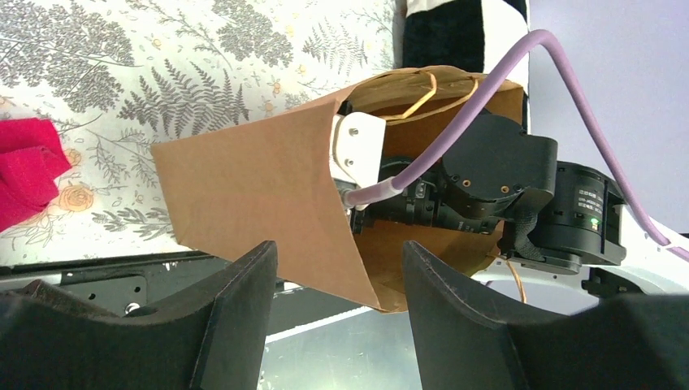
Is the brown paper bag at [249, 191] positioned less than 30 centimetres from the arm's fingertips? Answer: Yes.
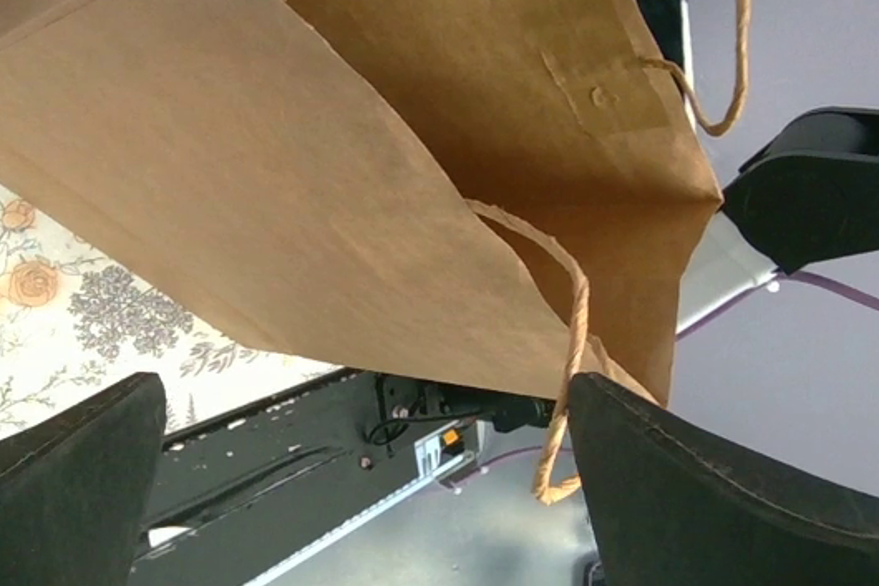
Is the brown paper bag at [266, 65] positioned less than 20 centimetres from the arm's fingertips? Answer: Yes.
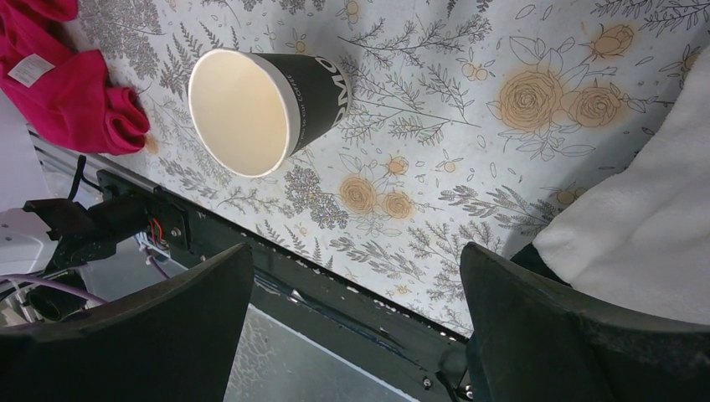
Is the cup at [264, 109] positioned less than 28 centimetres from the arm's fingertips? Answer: Yes.
